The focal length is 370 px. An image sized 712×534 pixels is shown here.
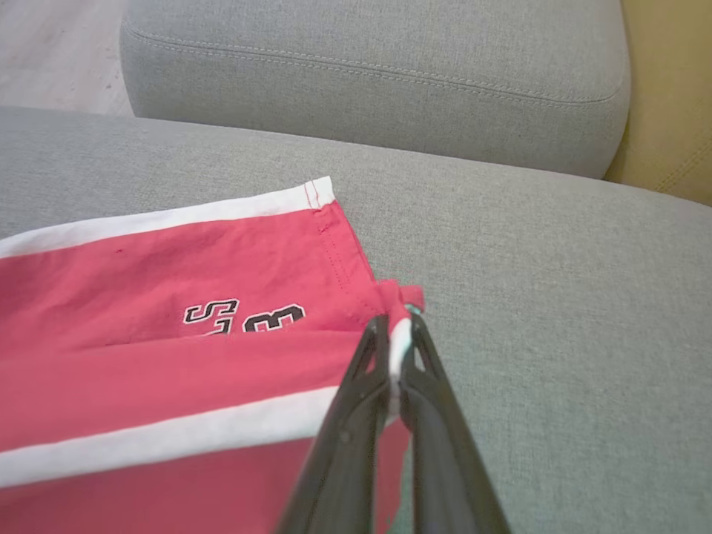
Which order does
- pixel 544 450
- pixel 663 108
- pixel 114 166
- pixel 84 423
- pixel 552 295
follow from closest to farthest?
pixel 84 423
pixel 544 450
pixel 552 295
pixel 114 166
pixel 663 108

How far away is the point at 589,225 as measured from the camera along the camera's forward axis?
0.795ft

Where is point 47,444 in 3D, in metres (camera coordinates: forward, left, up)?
(0.140, 0.117, -0.067)

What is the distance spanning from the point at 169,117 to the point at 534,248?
0.394 metres

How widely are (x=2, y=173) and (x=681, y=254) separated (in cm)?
46.0

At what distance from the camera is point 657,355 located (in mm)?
198

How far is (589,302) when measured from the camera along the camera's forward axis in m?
0.212

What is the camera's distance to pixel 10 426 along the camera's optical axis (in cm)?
14.4

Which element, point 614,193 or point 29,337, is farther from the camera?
point 614,193

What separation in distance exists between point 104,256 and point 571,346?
0.857 ft

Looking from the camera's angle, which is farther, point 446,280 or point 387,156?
point 387,156

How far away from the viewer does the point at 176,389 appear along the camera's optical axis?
0.498 ft

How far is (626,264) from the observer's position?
22.7cm

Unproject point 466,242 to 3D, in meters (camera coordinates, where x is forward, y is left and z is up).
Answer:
(0.231, -0.071, 0.015)

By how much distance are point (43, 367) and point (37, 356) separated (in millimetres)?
11

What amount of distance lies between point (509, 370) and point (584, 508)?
7.5 cm

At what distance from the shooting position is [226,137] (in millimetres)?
275

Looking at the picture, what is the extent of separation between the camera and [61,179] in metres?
0.250

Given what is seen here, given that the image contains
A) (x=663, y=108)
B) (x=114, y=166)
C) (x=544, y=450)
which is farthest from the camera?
(x=663, y=108)

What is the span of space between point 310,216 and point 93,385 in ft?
0.441

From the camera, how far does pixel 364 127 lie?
38.7 cm

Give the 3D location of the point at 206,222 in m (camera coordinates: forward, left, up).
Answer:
(0.217, 0.084, 0.024)

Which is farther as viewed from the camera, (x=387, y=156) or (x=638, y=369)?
(x=387, y=156)
